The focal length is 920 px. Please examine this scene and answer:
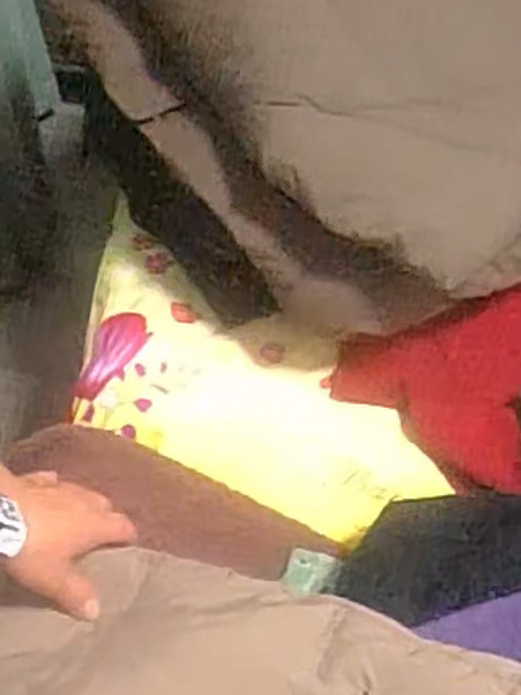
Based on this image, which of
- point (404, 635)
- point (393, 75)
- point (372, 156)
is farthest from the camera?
point (393, 75)

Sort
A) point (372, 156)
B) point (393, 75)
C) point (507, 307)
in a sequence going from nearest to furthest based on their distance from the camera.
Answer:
point (372, 156) < point (393, 75) < point (507, 307)

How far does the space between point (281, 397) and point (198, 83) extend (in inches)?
11.35

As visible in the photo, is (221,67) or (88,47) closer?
(221,67)

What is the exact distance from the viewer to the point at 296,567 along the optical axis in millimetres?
761

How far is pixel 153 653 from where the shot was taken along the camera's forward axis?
61.5 centimetres

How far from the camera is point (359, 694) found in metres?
0.587

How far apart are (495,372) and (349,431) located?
160 mm

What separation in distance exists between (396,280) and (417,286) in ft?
0.061

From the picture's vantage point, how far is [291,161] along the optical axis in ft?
2.408

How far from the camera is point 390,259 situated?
2.349 ft

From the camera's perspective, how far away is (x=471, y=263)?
74.9 centimetres

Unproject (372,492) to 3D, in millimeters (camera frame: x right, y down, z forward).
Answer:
(98, 127, 808)

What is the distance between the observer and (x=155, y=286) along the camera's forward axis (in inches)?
35.79

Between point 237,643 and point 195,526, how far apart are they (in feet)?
0.548

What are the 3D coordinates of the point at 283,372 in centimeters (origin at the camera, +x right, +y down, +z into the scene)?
(2.2, 2.3, 86.8)

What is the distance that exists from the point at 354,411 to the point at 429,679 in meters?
0.306

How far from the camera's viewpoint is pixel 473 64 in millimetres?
816

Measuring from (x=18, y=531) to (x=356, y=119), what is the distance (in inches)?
16.11

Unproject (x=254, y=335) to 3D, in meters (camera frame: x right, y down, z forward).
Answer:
(-0.006, -0.012, 0.880)

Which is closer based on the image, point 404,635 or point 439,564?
point 404,635

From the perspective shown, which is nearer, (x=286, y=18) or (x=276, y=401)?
(x=286, y=18)

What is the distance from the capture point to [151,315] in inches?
34.85
